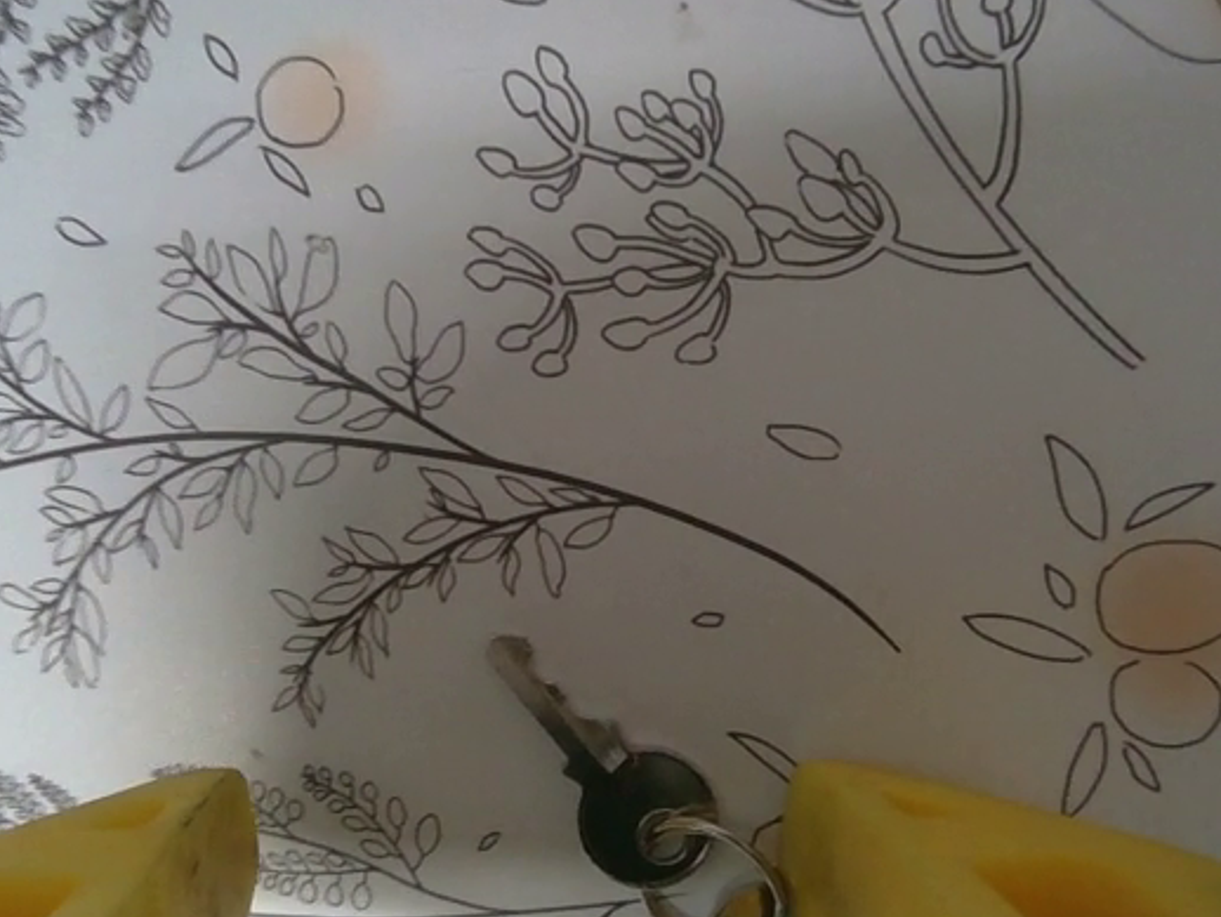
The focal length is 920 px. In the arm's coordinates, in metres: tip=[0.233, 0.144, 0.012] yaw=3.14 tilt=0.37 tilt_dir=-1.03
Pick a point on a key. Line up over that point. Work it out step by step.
Key: pixel (628, 786)
Where the gripper would land: (528, 793)
Offset right in the image ≈ 0.010 m
Offset up in the image ≈ 0.002 m
Image right, in the arm's axes = (cos(yaw), sin(yaw)) = (cos(3.14), sin(3.14)) = (-1.000, 0.002)
Image up, in the arm's axes = (-sin(yaw), cos(yaw)) = (-0.002, -1.000)
Move = offset right * image right + offset up * image up = 0.010 * (-1.000, 0.002) + 0.002 * (-0.002, -1.000) = (-0.010, -0.002) m
New position = tip + move = (0.233, 0.144) + (-0.010, -0.002) = (0.223, 0.142) m
Length of the move = sqrt((-0.010)^2 + (-0.002)^2) = 0.010 m
Already lined up (within 0.02 m)? 0.010 < 0.02, so yes
